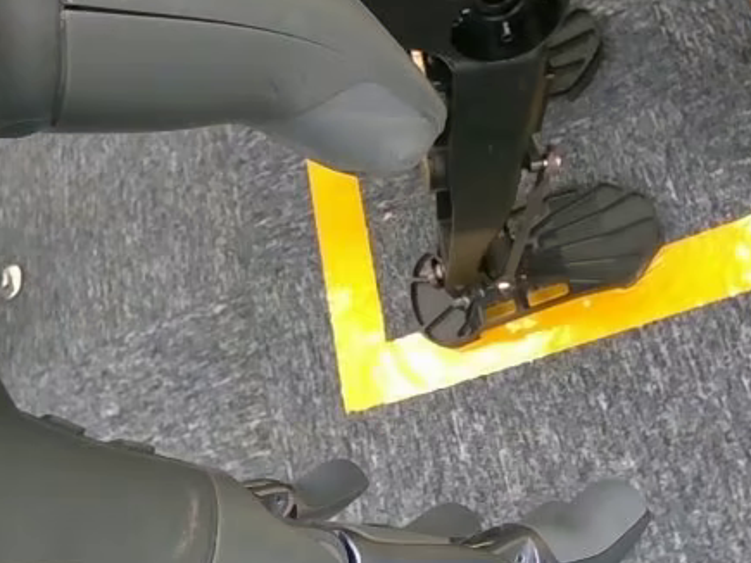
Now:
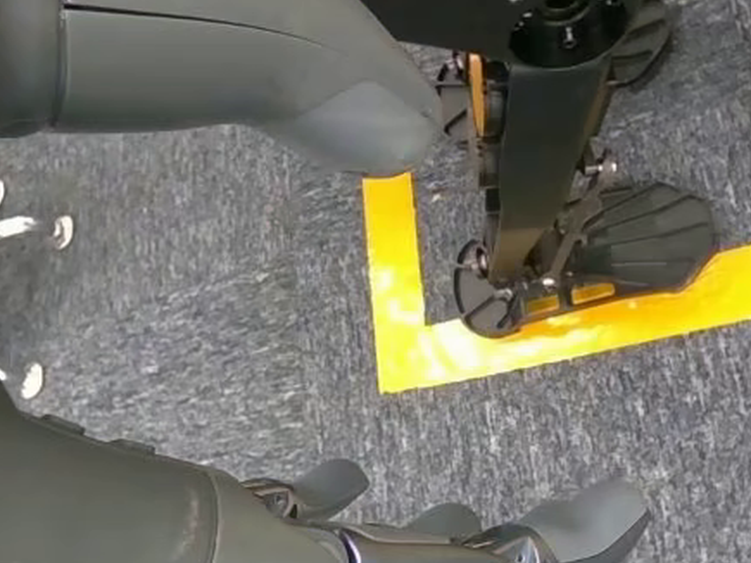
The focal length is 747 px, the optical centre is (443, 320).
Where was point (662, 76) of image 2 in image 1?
[595, 83]
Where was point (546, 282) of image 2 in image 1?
[502, 286]
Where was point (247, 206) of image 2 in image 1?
[200, 240]
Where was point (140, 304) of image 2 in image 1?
[96, 347]
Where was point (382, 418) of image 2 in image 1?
[350, 438]
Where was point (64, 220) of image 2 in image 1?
[12, 269]
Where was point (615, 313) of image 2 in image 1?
[571, 312]
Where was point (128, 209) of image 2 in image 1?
[77, 253]
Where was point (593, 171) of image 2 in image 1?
[538, 167]
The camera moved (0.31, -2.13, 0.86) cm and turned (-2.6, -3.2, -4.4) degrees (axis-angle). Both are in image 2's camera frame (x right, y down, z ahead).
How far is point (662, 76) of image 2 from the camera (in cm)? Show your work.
In image 1: (595, 83)
Lens distortion: small
Without the rotation = (595, 83) rotated by (2.6, 3.2, 4.4) degrees = (661, 56)
Parallax in y = 56 − 76 = -20 px
Pixels from centre = 56 − 320 = -264 px
Depth = (focal length × move down − pixels from centre × move ahead) ÷ parallax = (747 × (-2.13) − (-264) × 0.86) ÷ (-20) = (-1591.11 − (-227.04)) ÷ (-20) = -1364.07 ÷ (-20) = 68.2 cm
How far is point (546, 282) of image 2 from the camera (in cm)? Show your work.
In image 1: (502, 286)
Lens distortion: small
Without the rotation = (502, 286) rotated by (2.6, 3.2, 4.4) degrees = (548, 258)
Parallax in y = 258 − 282 = -24 px
Pixels from centre = 258 − 320 = -62 px
Depth = (focal length × move down − pixels from centre × move ahead) ÷ parallax = (747 × (-2.13) − (-62) × 0.86) ÷ (-24) = (-1591.11 − (-53.32)) ÷ (-24) = -1537.79 ÷ (-24) = 64.1 cm
